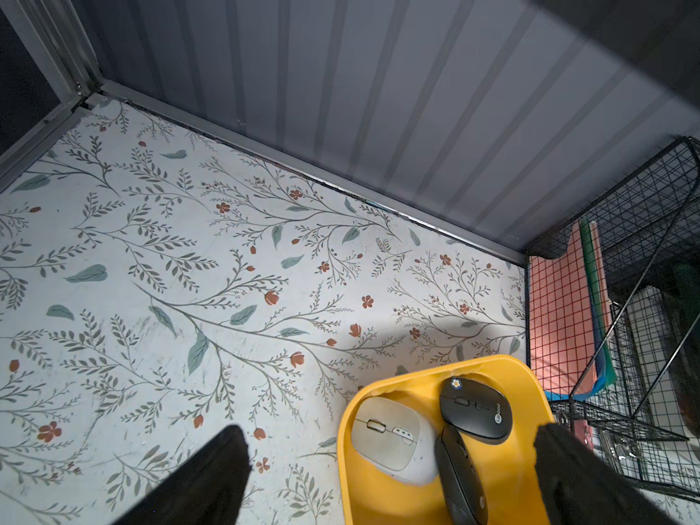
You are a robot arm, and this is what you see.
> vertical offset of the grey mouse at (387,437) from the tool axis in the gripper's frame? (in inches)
down: 7.3 inches
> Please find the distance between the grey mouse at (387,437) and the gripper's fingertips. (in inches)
9.0 inches
